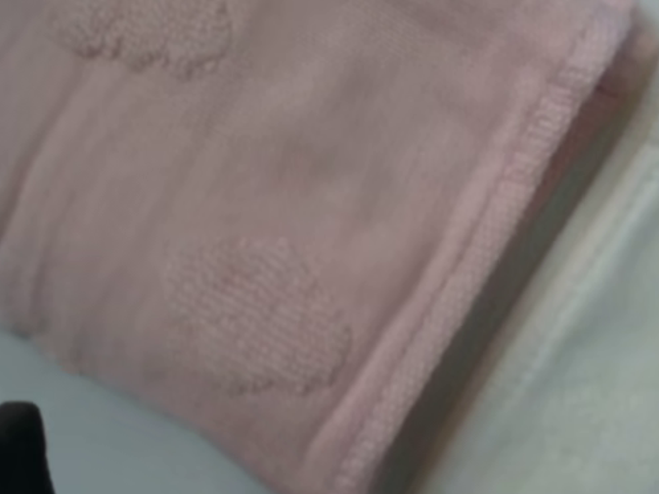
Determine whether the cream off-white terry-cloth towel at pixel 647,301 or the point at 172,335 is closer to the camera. the point at 172,335
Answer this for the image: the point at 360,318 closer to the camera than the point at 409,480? yes
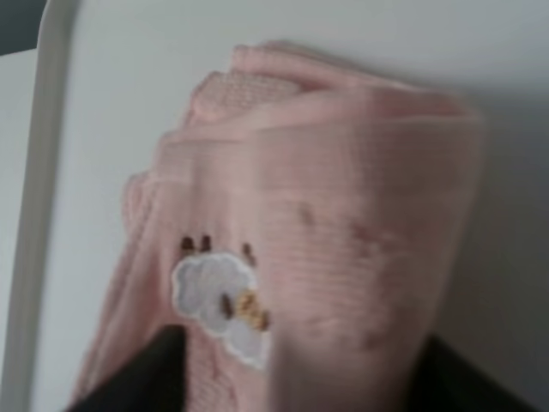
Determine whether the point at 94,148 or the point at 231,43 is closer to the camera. the point at 231,43
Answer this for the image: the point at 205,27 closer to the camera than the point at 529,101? no
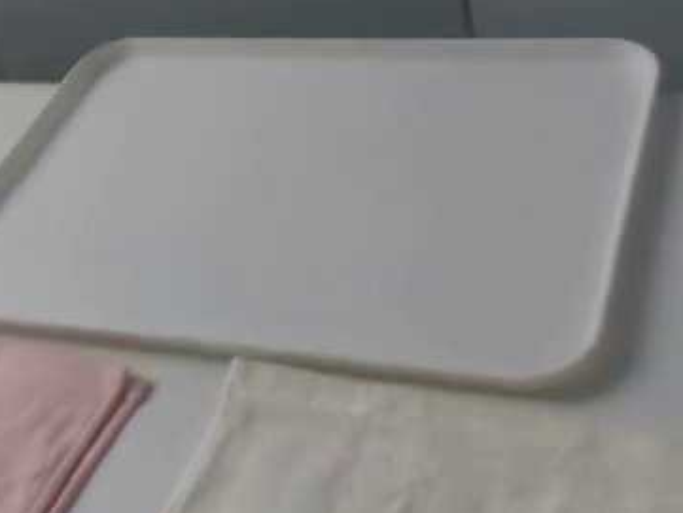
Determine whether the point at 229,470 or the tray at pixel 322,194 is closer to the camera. the point at 229,470
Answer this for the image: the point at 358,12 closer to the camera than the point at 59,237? no
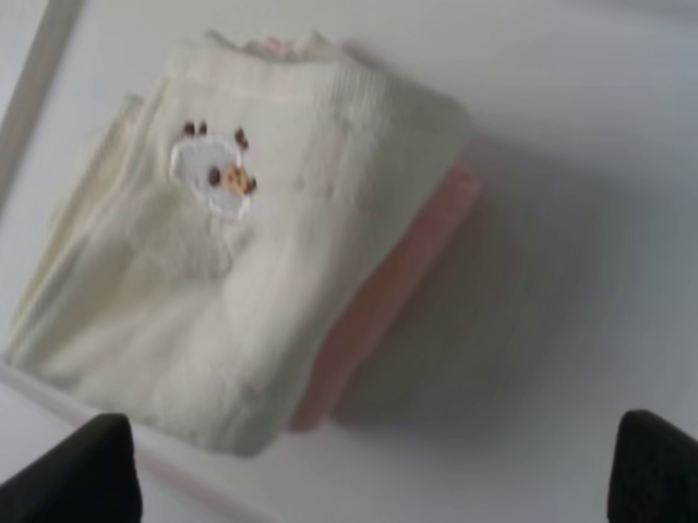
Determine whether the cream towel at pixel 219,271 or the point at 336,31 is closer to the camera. the cream towel at pixel 219,271
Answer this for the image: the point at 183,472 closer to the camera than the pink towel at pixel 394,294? no
